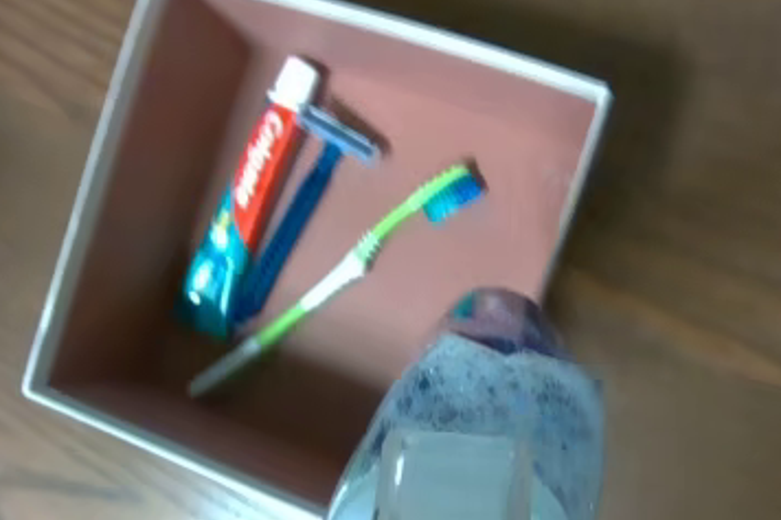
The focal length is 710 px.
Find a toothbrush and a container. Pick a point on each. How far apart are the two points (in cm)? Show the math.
Toothbrush: pixel (448, 191), depth ≈ 34.8 cm
Container: pixel (459, 99), depth ≈ 33.5 cm
Difference across the image ≈ 4.1 cm
Depth difference = 34.8 - 33.5 = 1.3 cm
Straight-line distance = sqrt(difference across the image^2 + depth difference^2) = sqrt(4.1^2 + 1.3^2) = 4.3 cm
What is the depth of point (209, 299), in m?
0.37
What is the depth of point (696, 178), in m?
0.34
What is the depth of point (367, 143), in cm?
35.1
